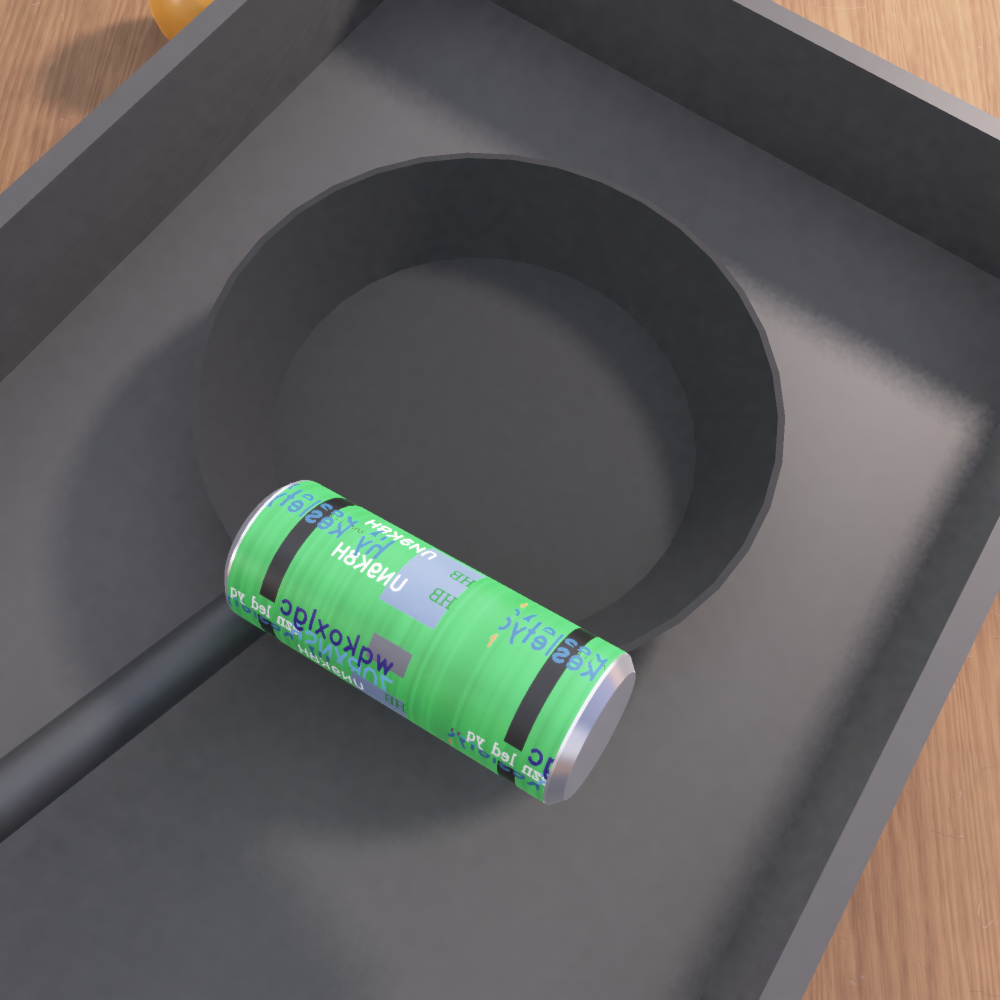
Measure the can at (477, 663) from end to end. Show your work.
Actual size ≈ 13.7 cm
Opposite edges: (244, 523), (608, 741)
Size in the image = sqrt((608 - 244)^2 + (741 - 523)^2) = 424 px
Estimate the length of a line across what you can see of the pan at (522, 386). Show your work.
Actual size ≈ 23.9 cm
Opposite edges: (216, 301), (782, 460)
Size in the image = sqrt((782 - 216)^2 + (460 - 301)^2) = 588 px
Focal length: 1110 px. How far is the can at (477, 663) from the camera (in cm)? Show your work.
Depth = focal length * actual size / size in the image = 1110 * 13.7 / 424 = 35.9 cm
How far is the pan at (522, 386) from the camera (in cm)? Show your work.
Depth = focal length * actual size / size in the image = 1110 * 23.9 / 588 = 45.1 cm
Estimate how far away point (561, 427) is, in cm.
48.9
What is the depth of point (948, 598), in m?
0.41
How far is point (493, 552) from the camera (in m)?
0.46
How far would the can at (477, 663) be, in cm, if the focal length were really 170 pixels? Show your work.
Depth = focal length * actual size / size in the image = 170 * 13.7 / 424 = 5.5 cm
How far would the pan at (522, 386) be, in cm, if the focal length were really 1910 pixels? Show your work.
Depth = focal length * actual size / size in the image = 1910 * 23.9 / 588 = 77.6 cm
